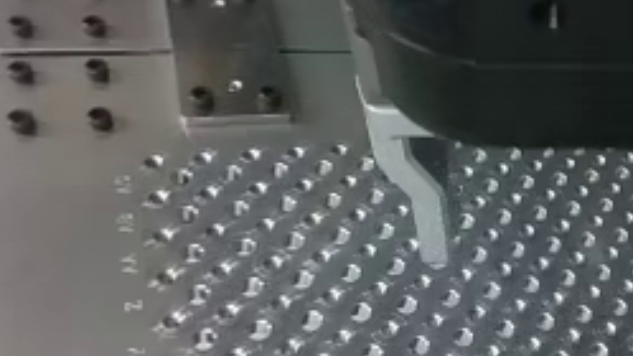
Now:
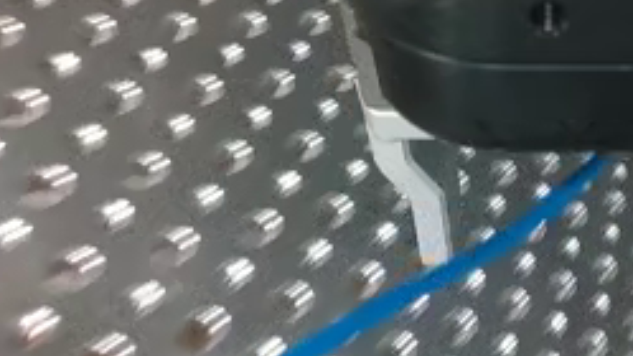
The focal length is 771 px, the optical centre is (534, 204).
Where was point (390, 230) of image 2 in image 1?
out of view
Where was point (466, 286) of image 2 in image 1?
out of view
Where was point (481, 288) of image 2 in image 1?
out of view
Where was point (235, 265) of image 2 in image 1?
out of view
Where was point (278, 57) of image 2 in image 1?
out of view
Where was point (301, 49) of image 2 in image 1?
out of view
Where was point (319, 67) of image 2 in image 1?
out of view
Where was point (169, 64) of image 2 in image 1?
out of view
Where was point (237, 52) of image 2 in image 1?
out of view
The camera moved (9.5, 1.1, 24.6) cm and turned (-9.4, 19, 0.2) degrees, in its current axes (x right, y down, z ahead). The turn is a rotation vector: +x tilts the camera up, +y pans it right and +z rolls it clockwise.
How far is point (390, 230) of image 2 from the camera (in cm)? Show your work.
Match in image 1: out of view, so can't triangulate
Estimated depth ≈ 20.8 cm
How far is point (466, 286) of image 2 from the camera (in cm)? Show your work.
Match in image 1: out of view, so can't triangulate
Estimated depth ≈ 21.2 cm
